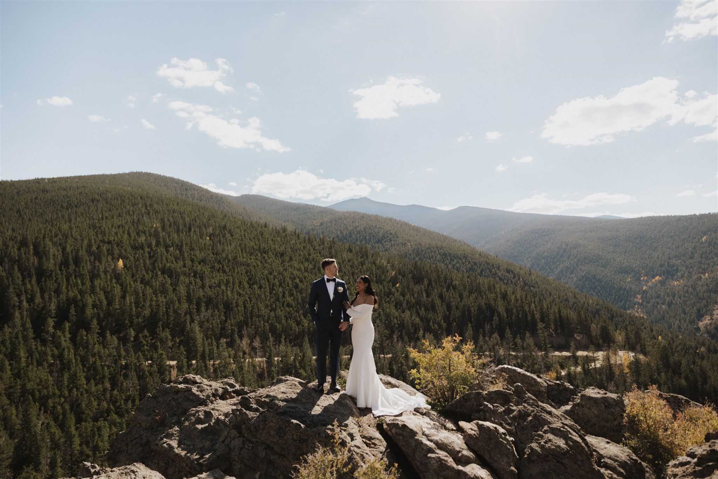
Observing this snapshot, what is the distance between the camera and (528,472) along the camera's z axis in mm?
10094

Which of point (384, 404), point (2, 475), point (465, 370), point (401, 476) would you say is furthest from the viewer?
point (2, 475)

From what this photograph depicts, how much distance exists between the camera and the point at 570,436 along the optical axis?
416 inches

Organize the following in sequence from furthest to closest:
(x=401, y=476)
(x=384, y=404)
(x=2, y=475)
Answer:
(x=2, y=475) → (x=384, y=404) → (x=401, y=476)

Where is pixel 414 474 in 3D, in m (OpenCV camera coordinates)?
(1.67, 7.12, 10.20)

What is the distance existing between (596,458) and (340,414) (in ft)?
26.8

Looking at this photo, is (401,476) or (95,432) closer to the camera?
(401,476)

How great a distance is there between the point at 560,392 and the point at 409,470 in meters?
10.1

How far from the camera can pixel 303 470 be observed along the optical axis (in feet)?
25.5

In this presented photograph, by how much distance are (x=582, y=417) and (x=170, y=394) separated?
64.3 feet

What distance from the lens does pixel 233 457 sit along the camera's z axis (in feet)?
38.4

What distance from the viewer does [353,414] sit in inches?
460

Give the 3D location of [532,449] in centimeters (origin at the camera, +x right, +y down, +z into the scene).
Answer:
(538, 650, 1044)

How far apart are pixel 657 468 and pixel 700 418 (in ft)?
20.7

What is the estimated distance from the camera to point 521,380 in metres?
16.1

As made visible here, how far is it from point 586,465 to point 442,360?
6.27 m

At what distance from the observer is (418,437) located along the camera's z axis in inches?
406

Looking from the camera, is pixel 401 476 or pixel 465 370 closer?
pixel 401 476

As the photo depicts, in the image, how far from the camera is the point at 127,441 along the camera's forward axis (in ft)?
50.9

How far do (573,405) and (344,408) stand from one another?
10.1m

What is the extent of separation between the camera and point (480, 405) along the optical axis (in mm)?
12992

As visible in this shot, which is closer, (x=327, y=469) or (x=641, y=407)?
(x=327, y=469)

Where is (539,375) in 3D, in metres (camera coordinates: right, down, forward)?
(9.60, 7.23, 17.89)
